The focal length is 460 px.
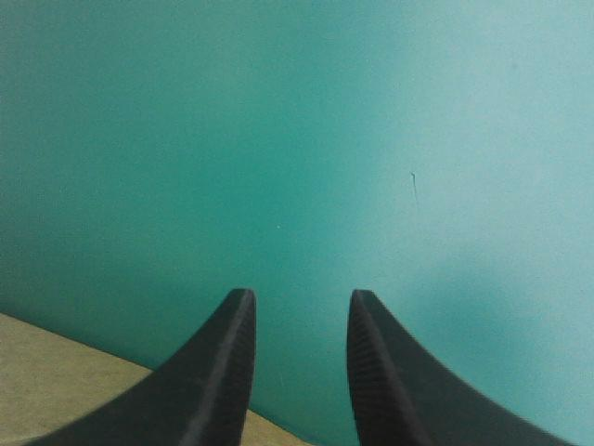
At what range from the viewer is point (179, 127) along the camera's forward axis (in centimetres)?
35.5

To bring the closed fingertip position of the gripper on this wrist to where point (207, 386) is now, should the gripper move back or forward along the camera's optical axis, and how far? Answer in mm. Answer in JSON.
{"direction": "back", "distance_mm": 47}

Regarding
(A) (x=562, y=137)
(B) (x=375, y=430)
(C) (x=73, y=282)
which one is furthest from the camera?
(C) (x=73, y=282)

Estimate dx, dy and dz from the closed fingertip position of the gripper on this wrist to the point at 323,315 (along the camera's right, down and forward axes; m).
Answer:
(0.016, 0.040, 0.168)

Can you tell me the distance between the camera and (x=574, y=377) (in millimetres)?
241

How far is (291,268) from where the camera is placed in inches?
11.93

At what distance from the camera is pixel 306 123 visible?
0.32 metres

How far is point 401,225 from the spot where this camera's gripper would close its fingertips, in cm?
17.4

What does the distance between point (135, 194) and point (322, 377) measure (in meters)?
0.20

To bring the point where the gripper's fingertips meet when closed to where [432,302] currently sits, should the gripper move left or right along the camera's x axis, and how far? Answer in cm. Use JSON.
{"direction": "right", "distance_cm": 7.8}

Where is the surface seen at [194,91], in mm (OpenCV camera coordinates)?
(-78, -85, 355)

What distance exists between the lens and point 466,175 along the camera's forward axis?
0.28 m

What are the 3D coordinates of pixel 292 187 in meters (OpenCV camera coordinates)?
(-0.002, -0.010, 0.313)

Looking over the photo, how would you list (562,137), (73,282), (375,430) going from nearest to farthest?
(375,430), (562,137), (73,282)

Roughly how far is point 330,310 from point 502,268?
0.10m

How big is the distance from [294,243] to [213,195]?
0.07 m

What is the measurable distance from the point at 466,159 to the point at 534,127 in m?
0.04

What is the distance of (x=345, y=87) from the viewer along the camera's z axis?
1.020ft

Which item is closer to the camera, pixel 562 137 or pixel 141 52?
pixel 562 137

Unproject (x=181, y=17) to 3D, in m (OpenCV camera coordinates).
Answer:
(-0.092, -0.148, 0.371)

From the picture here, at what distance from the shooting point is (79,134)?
0.39 meters

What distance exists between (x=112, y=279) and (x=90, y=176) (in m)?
0.09

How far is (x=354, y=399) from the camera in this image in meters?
0.11

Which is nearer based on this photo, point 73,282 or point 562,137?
point 562,137

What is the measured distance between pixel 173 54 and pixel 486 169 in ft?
0.83

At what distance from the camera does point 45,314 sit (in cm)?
37.2

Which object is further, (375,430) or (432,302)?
(432,302)
